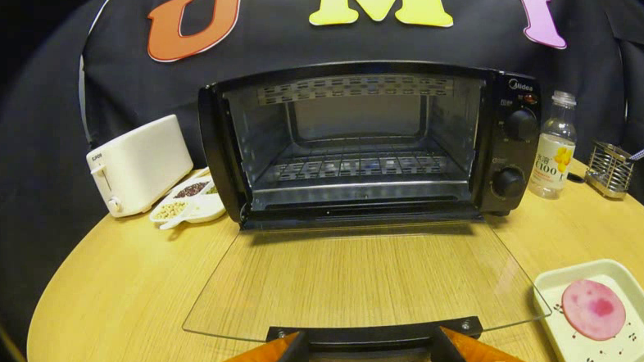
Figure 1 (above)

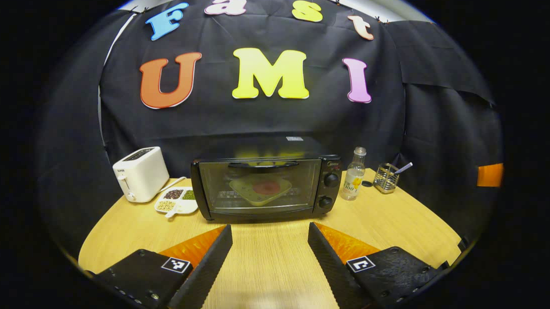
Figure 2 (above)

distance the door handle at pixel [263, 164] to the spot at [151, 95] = 64 centimeters
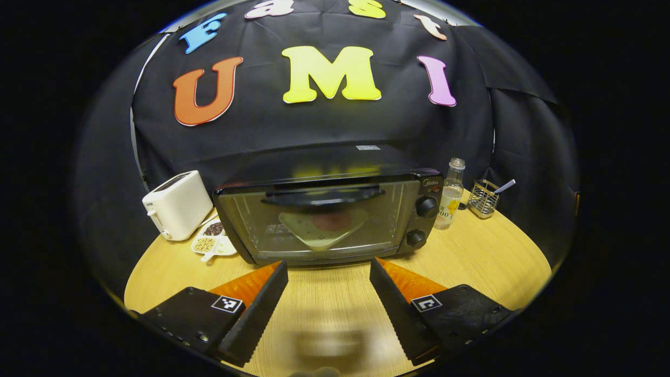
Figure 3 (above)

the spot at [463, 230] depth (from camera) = 33 centimeters
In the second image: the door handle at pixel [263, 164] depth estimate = 31 centimeters
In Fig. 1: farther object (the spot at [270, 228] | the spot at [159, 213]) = The spot at [159, 213]
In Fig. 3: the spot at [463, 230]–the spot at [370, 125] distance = 46 centimeters
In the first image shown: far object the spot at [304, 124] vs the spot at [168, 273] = The spot at [304, 124]
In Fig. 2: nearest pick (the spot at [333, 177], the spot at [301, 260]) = The spot at [301, 260]
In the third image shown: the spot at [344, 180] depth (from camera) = 20 centimeters
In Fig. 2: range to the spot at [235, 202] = 33 centimeters
